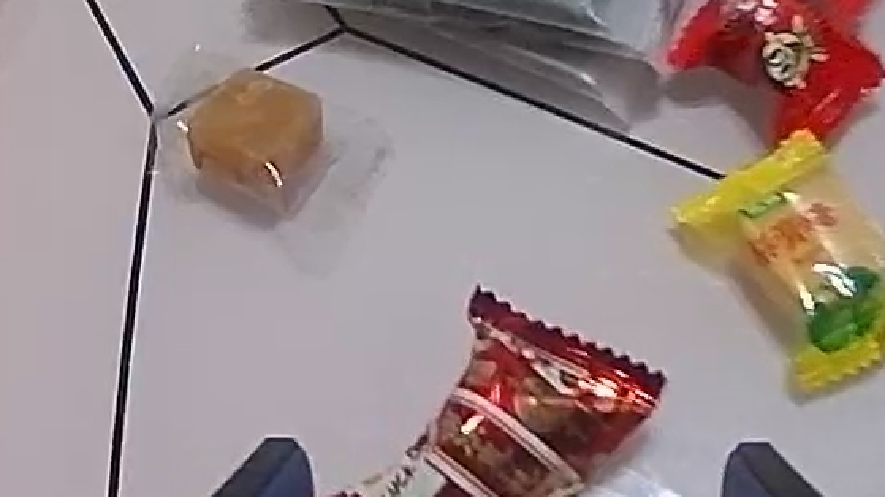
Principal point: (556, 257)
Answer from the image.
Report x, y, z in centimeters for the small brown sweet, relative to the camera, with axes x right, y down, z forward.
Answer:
-4.9, -0.9, 21.6
